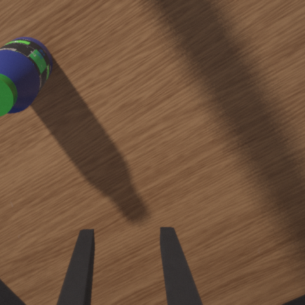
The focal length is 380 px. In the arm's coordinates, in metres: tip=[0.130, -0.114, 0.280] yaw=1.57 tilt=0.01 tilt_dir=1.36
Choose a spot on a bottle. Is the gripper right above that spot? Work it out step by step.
Bottle: pixel (11, 77)
Spot straight below the gripper: (118, 51)
Gap right in the image ≈ -0.082 m
Gap up in the image ≈ 0.002 m
Image right, in the arm's axes = (cos(yaw), sin(yaw)) = (cos(1.57), sin(1.57)) = (0.001, 1.000)
Image up, in the arm's axes = (-sin(yaw), cos(yaw)) = (-1.000, 0.001)
Move = gap right × image right + gap up × image up = -0.082 × (0.001, 1.000) + 0.002 × (-1.000, 0.001) = (-0.002, -0.082) m
New position = tip + move = (0.130, -0.114) + (-0.002, -0.082) = (0.128, -0.196) m
Distance to move = √((-0.002)² + (-0.082)²) = 0.082 m
Lined up (within 0.02 m)? 0.082 ≥ 0.02, so no
